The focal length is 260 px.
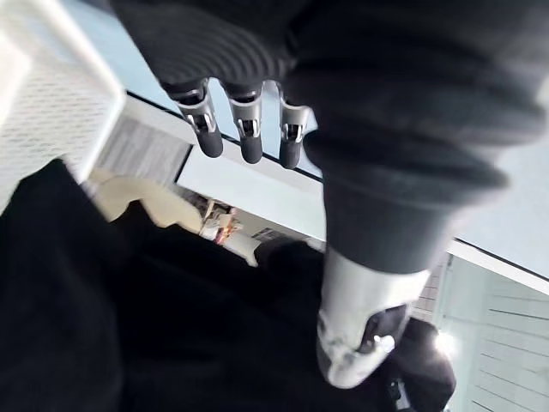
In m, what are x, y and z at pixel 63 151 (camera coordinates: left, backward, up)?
(0.294, -0.350, 0.084)

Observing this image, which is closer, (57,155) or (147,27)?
(147,27)

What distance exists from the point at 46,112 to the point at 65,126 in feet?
0.082

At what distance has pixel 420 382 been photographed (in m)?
0.168

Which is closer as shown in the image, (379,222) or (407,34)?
(407,34)

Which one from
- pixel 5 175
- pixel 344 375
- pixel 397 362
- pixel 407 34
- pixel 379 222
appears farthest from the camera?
pixel 5 175

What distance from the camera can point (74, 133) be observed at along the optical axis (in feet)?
1.153

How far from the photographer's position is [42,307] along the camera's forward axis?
0.466ft

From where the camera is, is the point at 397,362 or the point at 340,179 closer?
the point at 340,179

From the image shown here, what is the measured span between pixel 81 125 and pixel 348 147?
42.7cm

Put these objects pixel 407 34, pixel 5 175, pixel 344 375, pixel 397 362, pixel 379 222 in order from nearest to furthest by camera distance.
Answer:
pixel 407 34
pixel 379 222
pixel 344 375
pixel 397 362
pixel 5 175

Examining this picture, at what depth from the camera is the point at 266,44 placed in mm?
54

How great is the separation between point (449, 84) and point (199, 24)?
0.047 metres

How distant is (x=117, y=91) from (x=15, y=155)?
0.501ft

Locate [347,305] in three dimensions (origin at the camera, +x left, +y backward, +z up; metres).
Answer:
(-0.022, -0.085, -0.030)

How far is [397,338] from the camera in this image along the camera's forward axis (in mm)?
88

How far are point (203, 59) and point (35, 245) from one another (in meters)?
0.170

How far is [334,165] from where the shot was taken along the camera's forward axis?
6.2 centimetres

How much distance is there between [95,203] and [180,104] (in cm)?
11.2

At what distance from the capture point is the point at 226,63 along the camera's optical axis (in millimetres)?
65

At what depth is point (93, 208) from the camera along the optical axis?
179 millimetres

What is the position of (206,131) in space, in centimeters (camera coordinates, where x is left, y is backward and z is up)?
(4.4, -15.1, 4.8)

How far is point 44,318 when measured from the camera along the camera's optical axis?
0.458 ft
